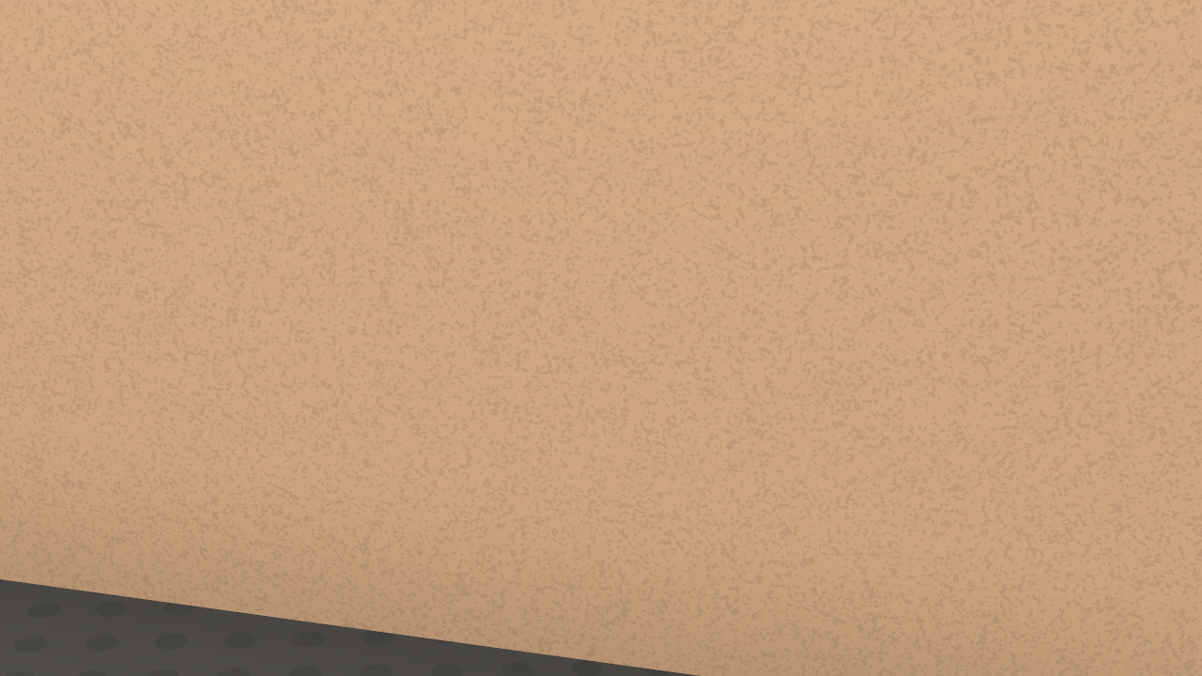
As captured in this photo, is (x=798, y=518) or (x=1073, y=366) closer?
(x=1073, y=366)

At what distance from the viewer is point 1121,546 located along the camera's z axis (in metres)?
0.403

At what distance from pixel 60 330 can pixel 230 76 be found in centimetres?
7.3

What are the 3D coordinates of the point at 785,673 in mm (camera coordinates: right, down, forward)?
(39, 70, 431)

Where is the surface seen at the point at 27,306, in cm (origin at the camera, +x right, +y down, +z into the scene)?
(-12.3, -0.7, 44.2)

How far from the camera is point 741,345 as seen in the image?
1.334 ft

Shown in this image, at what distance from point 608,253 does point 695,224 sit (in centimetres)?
1.9

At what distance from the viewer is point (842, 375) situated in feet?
1.325

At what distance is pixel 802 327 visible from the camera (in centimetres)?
40.2

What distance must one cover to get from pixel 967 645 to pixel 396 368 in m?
0.130

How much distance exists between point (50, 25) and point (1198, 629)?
0.853 ft

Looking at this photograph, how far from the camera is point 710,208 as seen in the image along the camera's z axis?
0.398 meters

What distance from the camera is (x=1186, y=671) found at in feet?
1.343

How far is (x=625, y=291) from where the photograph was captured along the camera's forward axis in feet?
1.339

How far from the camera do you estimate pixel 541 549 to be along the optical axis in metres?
0.434

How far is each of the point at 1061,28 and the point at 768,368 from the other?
88 millimetres

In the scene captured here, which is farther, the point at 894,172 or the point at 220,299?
the point at 220,299

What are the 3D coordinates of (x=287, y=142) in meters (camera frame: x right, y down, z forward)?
(-0.063, -0.039, 0.414)

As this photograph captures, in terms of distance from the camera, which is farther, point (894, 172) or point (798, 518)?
point (798, 518)

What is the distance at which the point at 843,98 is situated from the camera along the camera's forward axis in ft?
1.260

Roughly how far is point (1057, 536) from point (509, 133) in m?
0.134
